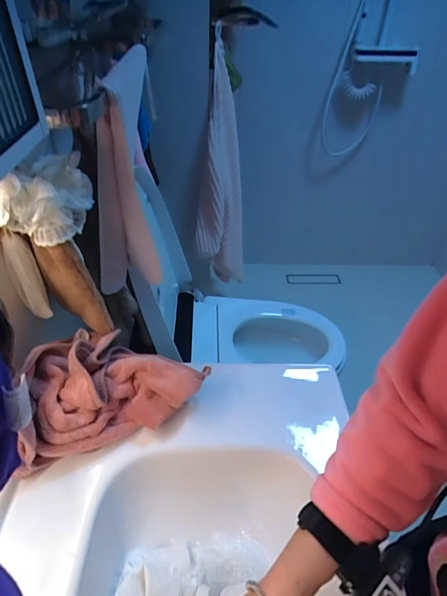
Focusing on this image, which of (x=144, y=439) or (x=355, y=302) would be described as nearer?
(x=144, y=439)

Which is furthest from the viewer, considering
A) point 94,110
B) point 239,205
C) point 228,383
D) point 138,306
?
point 239,205

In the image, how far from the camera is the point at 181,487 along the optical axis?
0.533 m

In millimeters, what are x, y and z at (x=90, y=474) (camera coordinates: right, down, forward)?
(-178, 237, 503)

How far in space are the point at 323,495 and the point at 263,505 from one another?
0.750 feet

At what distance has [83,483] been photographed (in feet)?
1.635

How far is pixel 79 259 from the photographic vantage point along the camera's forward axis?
484 millimetres

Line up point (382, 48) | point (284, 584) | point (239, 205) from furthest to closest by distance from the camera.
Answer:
point (382, 48) → point (239, 205) → point (284, 584)

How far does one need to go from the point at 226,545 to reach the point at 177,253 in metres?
0.857

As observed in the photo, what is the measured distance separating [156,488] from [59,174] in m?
0.433

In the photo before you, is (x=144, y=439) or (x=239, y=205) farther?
(x=239, y=205)

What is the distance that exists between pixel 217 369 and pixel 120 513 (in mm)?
244

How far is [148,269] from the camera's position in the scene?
711 millimetres

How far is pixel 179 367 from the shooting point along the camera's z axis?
53.0 cm

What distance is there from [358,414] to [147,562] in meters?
0.367

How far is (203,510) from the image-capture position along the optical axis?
53.3cm

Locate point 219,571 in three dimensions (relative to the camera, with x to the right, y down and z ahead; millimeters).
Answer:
(-5, 366, 503)

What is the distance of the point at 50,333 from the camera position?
0.604m

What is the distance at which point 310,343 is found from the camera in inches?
52.52

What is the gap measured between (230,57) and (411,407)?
1.140 meters

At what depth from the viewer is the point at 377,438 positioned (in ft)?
1.083

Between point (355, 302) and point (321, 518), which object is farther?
point (355, 302)

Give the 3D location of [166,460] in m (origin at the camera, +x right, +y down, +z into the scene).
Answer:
(-0.081, 0.230, 0.531)
